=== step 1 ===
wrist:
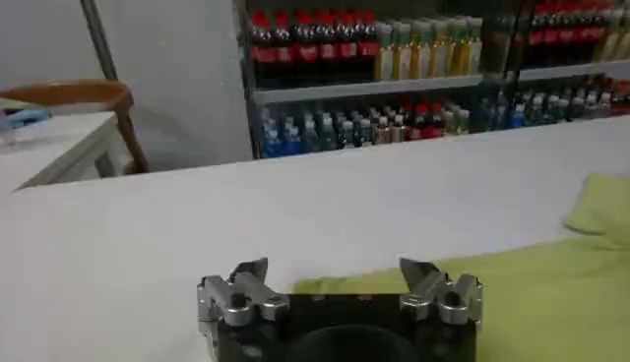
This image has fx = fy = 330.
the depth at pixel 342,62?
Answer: 1.18 metres.
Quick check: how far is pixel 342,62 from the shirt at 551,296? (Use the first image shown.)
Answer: 1.08 metres.
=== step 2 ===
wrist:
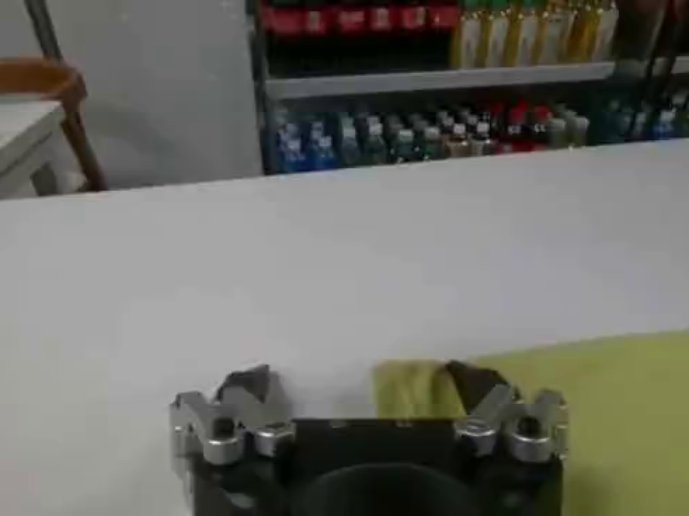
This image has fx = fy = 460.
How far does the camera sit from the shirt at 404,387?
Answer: 0.22 metres.
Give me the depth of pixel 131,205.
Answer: 0.39 metres.
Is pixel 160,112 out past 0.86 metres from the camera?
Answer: Yes.
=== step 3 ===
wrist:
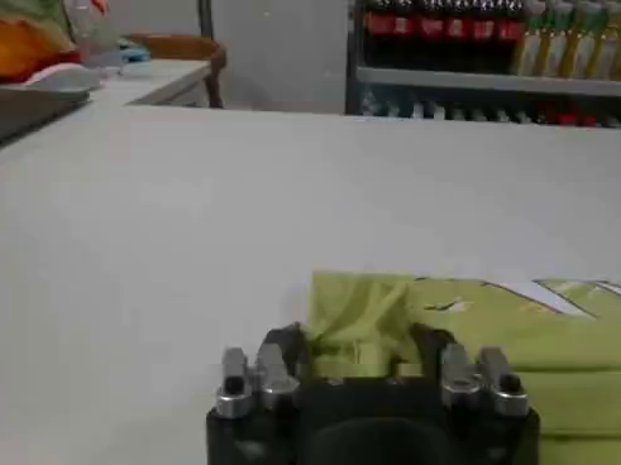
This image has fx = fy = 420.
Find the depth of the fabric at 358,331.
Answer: 0.21 metres.
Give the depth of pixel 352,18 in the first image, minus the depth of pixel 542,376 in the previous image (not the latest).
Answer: 0.92 metres.
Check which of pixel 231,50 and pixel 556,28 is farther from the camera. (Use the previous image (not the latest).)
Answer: Pixel 231,50.
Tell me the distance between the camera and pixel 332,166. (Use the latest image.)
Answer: 0.44 metres.
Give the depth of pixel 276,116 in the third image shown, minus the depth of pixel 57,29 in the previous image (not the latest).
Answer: -0.83 metres.
